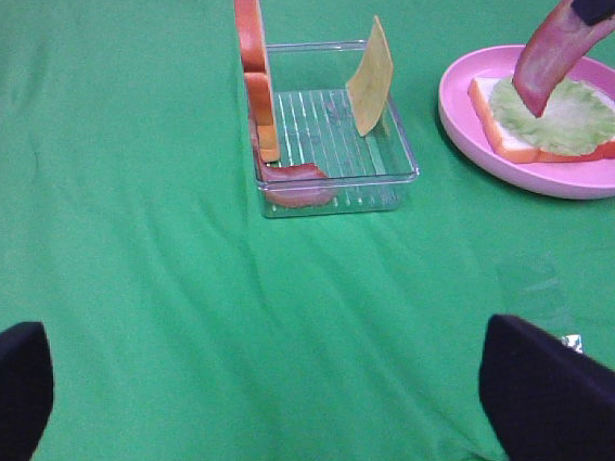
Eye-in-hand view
Please report the distance between the fingertips and the green cloth @ 138,304.
Answer:
Measured at the fingertips, my distance to the green cloth @ 138,304 is 302 millimetres.
